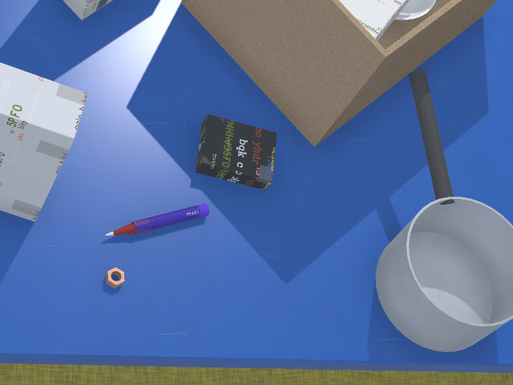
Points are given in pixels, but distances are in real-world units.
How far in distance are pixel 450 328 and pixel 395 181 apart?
0.241m

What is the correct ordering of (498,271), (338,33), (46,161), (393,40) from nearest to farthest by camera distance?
(46,161), (338,33), (498,271), (393,40)

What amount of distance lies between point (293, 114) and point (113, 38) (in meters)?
0.249

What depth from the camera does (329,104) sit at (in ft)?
5.449

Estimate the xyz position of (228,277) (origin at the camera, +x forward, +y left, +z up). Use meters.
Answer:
(1.600, 0.033, -0.101)

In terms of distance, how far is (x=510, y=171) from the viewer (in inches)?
71.76

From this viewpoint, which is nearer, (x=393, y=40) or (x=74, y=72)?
(x=74, y=72)

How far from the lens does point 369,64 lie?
61.84 inches

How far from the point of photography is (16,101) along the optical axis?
1374mm

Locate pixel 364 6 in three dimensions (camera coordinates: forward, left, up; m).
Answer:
(1.754, -0.141, 0.244)

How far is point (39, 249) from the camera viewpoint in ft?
5.027

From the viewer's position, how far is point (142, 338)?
1.527 meters

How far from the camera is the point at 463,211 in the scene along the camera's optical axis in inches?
66.03

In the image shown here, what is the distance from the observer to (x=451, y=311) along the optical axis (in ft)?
5.521

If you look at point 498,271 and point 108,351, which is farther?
point 498,271

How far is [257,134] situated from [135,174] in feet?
0.545

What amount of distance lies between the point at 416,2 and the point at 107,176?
54.6 centimetres
